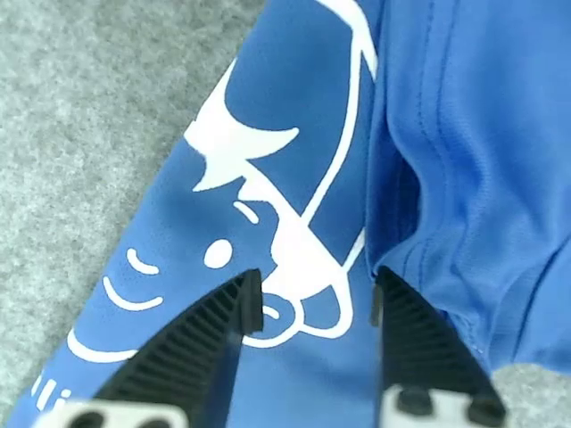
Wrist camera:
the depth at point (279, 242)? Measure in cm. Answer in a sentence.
The estimated depth of point (279, 242) from the camera is 13.5 cm.
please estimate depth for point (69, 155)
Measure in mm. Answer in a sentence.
In camera coordinates, point (69, 155) has a depth of 135 mm.
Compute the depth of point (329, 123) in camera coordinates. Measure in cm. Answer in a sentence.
The camera is separated from point (329, 123) by 11.9 cm.
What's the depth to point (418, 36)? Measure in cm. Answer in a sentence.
From the viewpoint of this photo, point (418, 36) is 10.7 cm away.
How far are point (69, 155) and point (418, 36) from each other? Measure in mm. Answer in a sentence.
The real-world distance between point (69, 155) and point (418, 36) is approximately 115 mm.
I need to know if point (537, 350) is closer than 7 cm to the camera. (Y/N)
N
